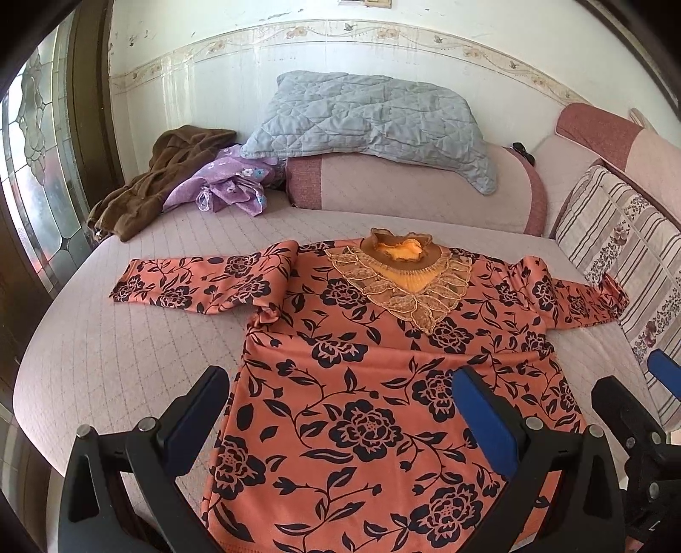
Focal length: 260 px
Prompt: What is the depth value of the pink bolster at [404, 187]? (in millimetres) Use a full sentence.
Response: The pink bolster at [404, 187] has a depth from the camera of 631 mm.

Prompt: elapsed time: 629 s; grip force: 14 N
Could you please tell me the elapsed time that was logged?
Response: The logged elapsed time is 629 s.

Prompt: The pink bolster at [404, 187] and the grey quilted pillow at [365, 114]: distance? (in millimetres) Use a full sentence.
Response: The pink bolster at [404, 187] and the grey quilted pillow at [365, 114] sit about 214 mm from each other.

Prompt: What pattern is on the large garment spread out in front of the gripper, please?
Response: It has a pattern of black flowers, leaves and winding stems.

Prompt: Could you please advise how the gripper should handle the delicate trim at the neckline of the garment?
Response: Avoid pinching or pulling the trim, and grip the sturdier fabric gently instead so that it doesn't snag or tear.

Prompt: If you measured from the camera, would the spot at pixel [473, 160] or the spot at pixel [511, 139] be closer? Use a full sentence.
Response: Looking at the spot at pixel [473, 160] and the spot at pixel [511, 139], the camera sits closer to the spot at pixel [473, 160].

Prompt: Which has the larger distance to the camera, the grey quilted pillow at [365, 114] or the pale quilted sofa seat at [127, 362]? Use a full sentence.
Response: For the grey quilted pillow at [365, 114] versus the pale quilted sofa seat at [127, 362], the deeper object is the grey quilted pillow.

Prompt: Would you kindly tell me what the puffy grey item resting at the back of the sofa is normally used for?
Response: It looks like a pillow, which is normally used to support the head or body while resting.

